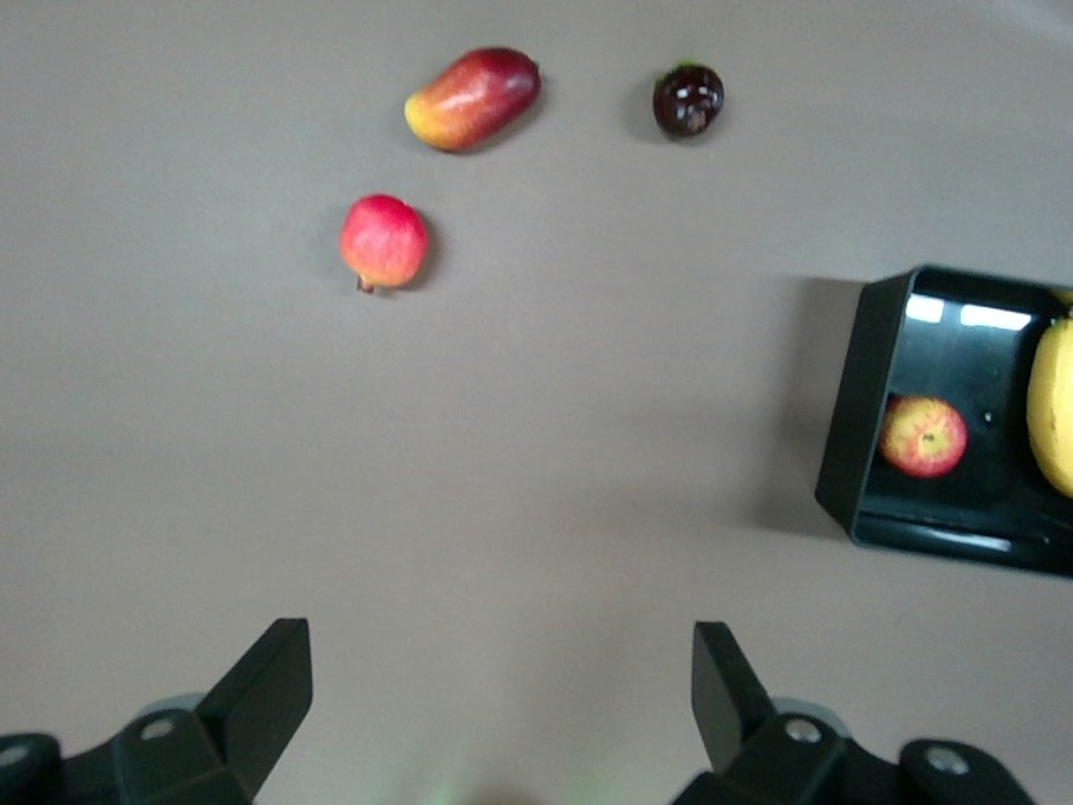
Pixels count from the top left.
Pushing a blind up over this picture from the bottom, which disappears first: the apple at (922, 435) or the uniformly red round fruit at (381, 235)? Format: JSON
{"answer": "the apple"}

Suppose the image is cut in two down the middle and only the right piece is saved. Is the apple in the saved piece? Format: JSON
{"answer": "yes"}

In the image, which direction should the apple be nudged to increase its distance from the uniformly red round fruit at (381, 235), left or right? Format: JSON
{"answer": "right"}

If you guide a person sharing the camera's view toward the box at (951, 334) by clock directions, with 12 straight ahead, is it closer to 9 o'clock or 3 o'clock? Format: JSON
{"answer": "3 o'clock"}

